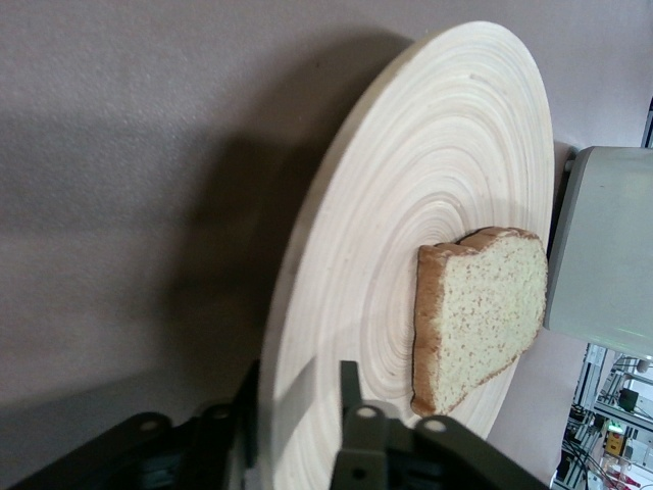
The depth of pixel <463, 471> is 9.4 centimeters.
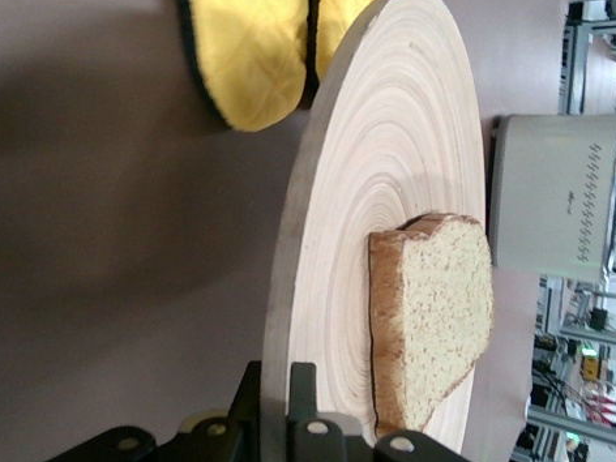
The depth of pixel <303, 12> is 29.7 centimeters.
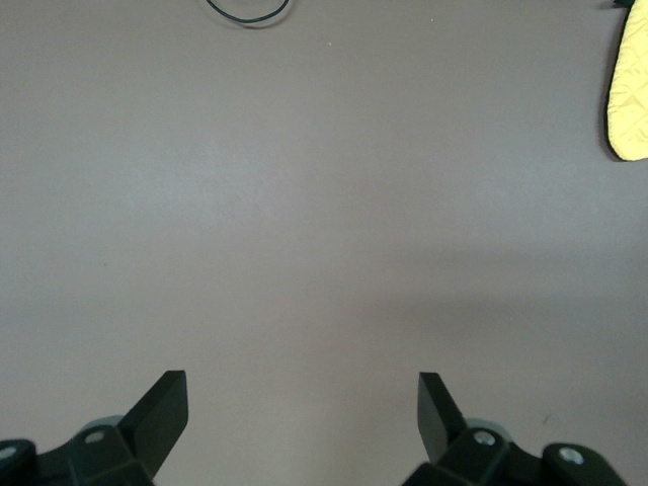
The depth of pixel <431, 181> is 60.0 centimeters.
